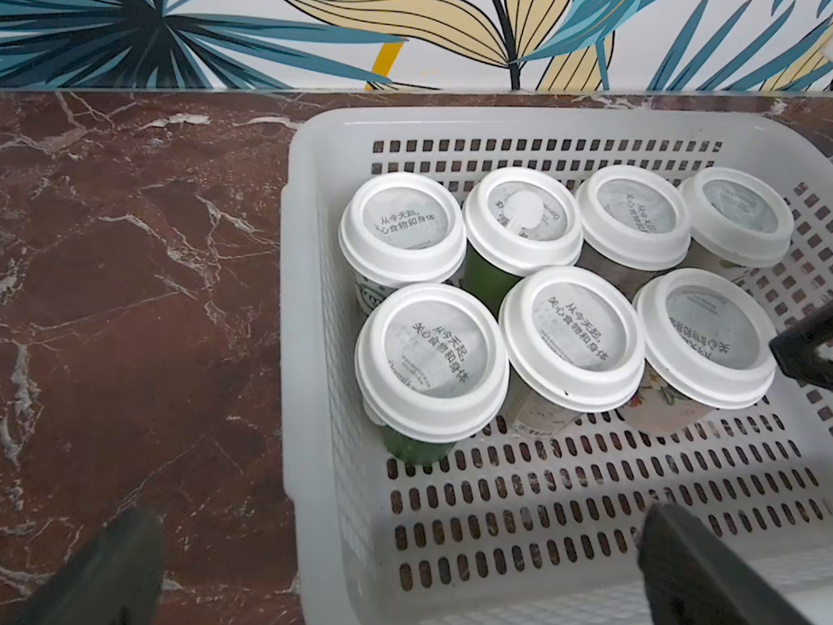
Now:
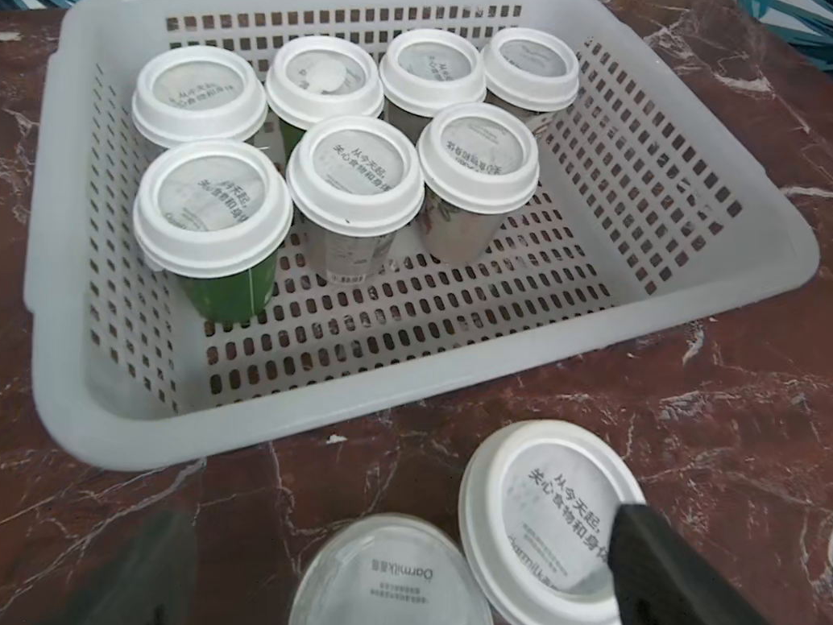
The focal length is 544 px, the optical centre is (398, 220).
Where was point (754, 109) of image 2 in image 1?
out of view
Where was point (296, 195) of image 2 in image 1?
[514, 355]
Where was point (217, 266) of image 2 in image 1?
[442, 433]
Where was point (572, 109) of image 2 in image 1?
[777, 262]
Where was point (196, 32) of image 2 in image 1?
[398, 155]
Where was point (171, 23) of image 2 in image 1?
[378, 146]
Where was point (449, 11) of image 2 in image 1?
[647, 144]
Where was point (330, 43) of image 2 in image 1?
[528, 174]
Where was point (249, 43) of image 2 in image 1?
[445, 166]
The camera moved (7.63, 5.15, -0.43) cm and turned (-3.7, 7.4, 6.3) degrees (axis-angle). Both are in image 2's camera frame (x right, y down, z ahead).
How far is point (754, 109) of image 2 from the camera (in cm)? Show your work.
Same point in image 1: out of view, so can't triangulate
Depth by eye: about 54.7 cm
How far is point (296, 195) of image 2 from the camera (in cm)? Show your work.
Same point in image 1: (514, 355)
Lens distortion: small, but non-square pixels can throw off triangulation
Depth by eye: about 27.6 cm
